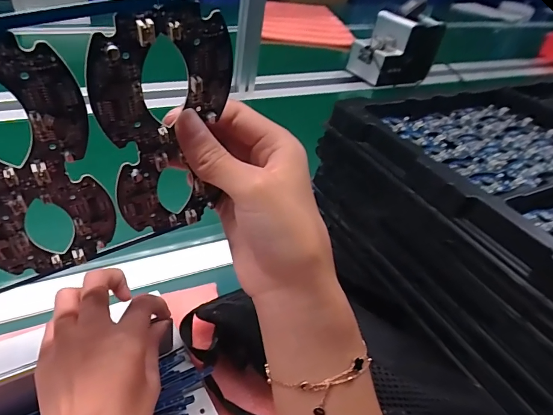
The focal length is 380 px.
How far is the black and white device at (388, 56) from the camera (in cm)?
104.0
